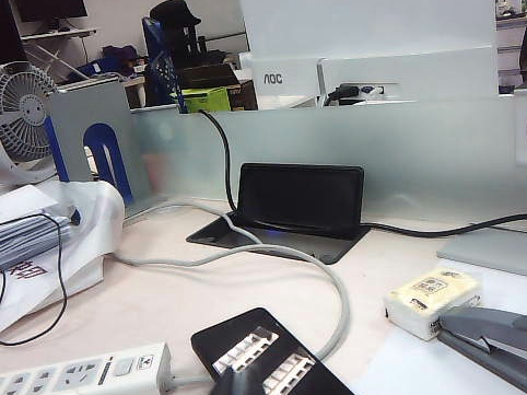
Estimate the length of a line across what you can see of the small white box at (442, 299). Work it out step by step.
Actual size: about 8.9 cm
Endpoints: (393, 324), (478, 281)
Apparent size = sqrt((478 - 393)^2 + (324 - 281)^2) = 95 px
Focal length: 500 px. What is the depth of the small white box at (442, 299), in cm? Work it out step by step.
Depth = focal length * actual size / apparent size = 500 * 8.9 / 95 = 46.8 cm
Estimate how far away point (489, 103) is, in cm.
58.0
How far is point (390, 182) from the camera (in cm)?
69.5
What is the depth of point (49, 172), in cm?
106.7
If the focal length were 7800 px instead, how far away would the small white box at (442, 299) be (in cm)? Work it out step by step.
Depth = focal length * actual size / apparent size = 7800 * 8.9 / 95 = 730.7 cm
